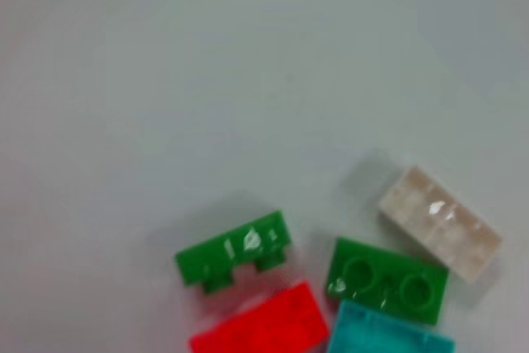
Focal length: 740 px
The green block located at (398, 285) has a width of 0.6 in.
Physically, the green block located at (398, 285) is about 1.2 in in length.
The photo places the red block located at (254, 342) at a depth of 7.7 in.
